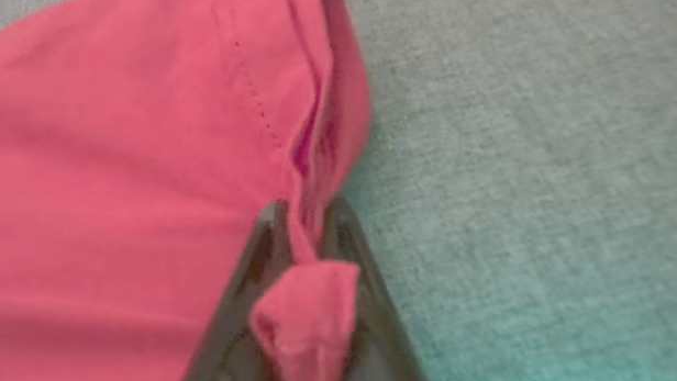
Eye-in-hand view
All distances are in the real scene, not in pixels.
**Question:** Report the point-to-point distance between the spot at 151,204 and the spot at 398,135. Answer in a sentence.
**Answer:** The distance is about 50 millimetres.

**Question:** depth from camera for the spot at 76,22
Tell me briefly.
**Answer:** 124 millimetres or so.

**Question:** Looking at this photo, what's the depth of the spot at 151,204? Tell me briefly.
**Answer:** Estimated at 101 millimetres.

